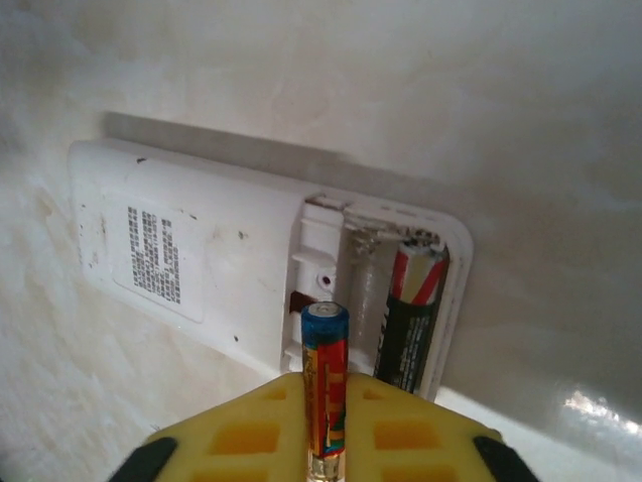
Prompt: Work out how far the loose battery located at (326, 372) is from the camera's viewpoint. Tell me briefly.
Response: Close to 3.3 inches.

Prompt: the seated battery located at (412, 322) further than 8 inches from cam
Response: No.

Prompt: Now find how far point (532, 116) is from the seated battery located at (412, 322). Tell me briefly.
Response: Roughly 1.8 inches in a straight line.

